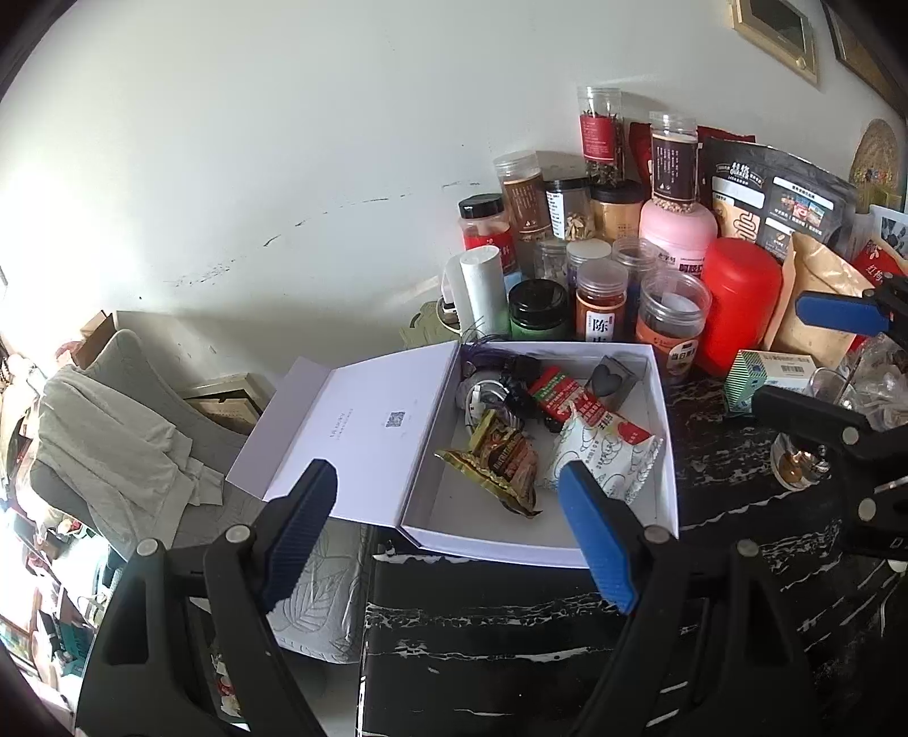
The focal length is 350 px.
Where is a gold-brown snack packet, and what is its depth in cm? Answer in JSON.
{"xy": [503, 461], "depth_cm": 33.3}
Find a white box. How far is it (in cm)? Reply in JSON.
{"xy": [339, 415], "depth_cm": 48.3}
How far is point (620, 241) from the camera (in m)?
0.432
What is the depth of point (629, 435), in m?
0.375
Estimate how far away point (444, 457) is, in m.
0.332
